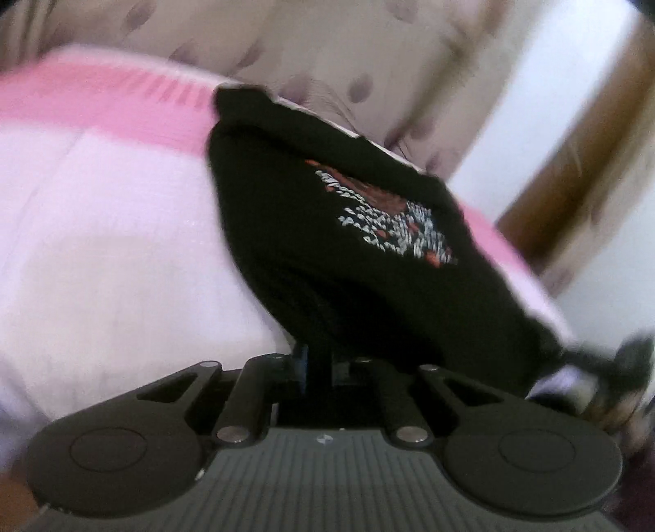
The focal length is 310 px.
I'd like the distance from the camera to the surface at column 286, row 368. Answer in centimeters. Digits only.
9.7

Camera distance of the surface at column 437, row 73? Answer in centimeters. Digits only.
59.0

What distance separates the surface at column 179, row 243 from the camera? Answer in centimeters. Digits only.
17.5

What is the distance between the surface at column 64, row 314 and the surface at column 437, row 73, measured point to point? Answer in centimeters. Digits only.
79.8

